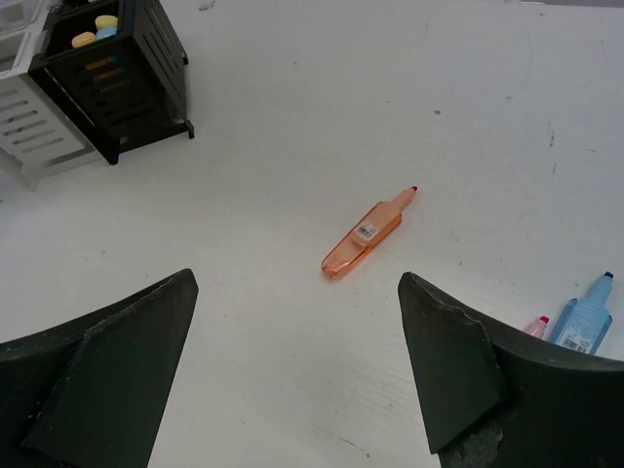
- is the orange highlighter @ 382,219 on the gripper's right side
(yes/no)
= yes
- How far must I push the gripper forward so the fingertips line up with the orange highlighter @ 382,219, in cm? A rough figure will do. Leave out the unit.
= 14
